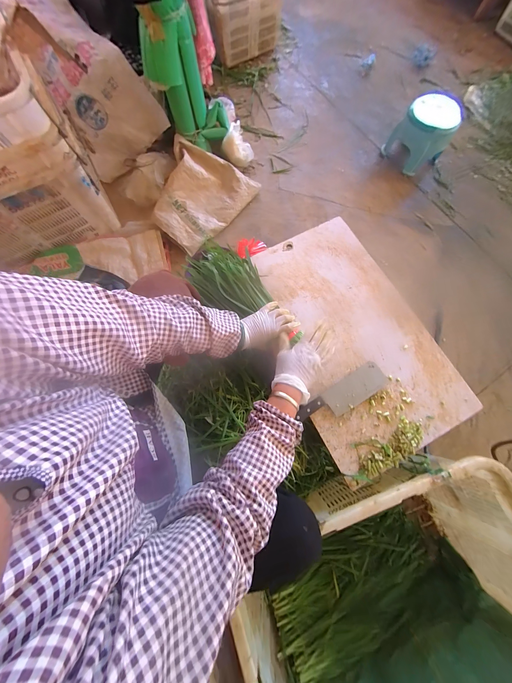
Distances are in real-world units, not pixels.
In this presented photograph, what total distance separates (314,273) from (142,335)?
529 mm

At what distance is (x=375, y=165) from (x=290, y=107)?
0.651 m

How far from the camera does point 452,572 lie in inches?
26.64

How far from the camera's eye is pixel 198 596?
0.225 meters

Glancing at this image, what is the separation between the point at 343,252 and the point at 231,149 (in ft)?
2.898

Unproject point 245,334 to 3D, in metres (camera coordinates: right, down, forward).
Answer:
(-0.025, -0.017, 0.534)

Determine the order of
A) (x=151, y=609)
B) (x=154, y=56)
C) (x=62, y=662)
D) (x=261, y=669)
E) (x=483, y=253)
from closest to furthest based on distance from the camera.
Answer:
1. (x=62, y=662)
2. (x=151, y=609)
3. (x=261, y=669)
4. (x=154, y=56)
5. (x=483, y=253)

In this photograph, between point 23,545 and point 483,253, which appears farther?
point 483,253

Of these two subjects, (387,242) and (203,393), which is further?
(387,242)

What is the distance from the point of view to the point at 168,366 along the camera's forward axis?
852mm

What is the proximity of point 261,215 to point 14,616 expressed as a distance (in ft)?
4.349

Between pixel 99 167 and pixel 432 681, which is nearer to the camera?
pixel 432 681

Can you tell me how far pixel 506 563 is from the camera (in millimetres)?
561

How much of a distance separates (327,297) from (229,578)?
2.038 ft

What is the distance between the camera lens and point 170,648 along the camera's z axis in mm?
184

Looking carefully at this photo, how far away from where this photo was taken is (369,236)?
1144mm

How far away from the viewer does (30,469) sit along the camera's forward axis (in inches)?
6.17

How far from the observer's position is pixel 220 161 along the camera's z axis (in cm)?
111.3

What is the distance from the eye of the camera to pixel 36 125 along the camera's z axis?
0.627m

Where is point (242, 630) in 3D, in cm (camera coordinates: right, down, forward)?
(-2.7, 55.8, 44.7)

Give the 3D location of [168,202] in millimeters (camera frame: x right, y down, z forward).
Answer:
(-392, -620, 1035)

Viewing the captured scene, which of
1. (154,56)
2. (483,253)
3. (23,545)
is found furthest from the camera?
(483,253)

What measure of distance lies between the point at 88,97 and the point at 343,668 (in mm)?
2044
